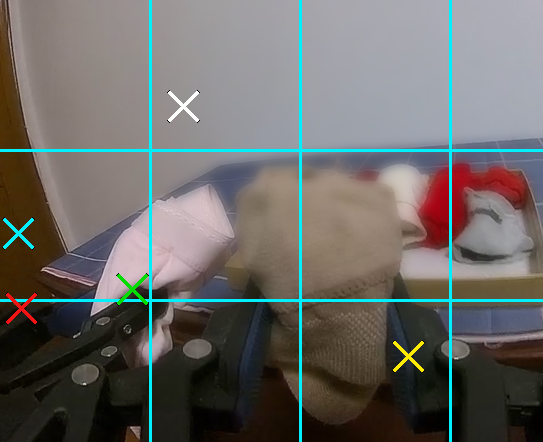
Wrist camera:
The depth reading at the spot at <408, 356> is 0.076 m.
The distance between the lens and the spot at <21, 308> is 0.167 m.
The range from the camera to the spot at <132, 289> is 0.175 m.
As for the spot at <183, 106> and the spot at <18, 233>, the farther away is the spot at <18, 233>.
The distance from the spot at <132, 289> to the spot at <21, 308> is 0.069 m.
